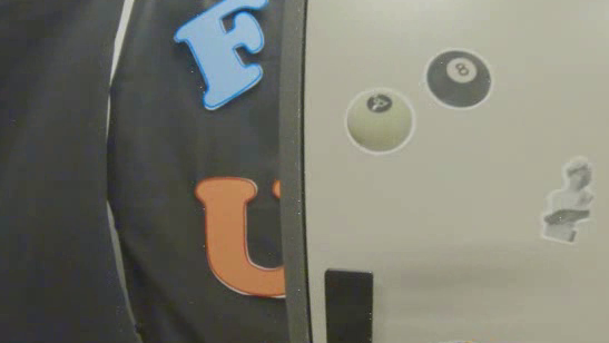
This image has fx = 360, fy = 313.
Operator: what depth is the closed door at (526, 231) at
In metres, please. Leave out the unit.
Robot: 0.187
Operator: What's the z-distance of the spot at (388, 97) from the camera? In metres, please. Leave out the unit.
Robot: 0.219
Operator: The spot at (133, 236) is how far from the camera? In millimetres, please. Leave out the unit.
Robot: 858
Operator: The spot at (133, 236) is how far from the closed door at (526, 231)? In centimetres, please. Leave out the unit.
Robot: 89.7
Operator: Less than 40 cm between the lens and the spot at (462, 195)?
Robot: yes
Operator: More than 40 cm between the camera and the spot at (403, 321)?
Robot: no
